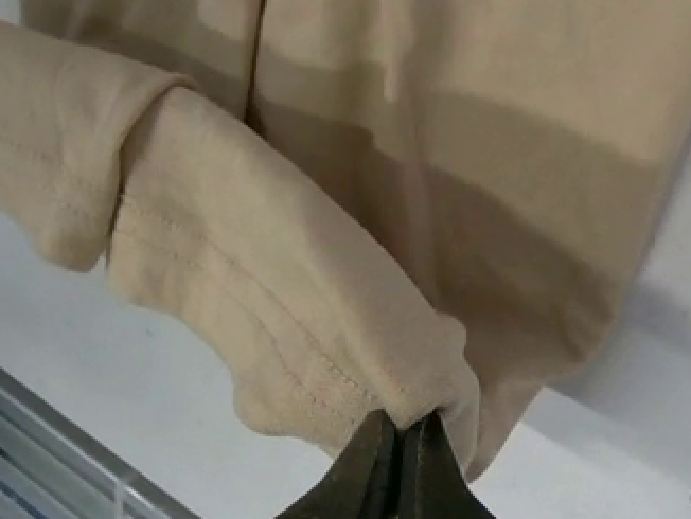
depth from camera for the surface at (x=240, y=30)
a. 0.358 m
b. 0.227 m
b. 0.227 m
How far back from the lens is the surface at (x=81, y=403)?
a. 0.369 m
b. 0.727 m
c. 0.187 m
a. 0.369 m
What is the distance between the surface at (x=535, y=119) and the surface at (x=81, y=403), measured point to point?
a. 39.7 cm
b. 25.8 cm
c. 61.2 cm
b. 25.8 cm
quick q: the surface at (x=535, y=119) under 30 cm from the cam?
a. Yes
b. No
a. Yes
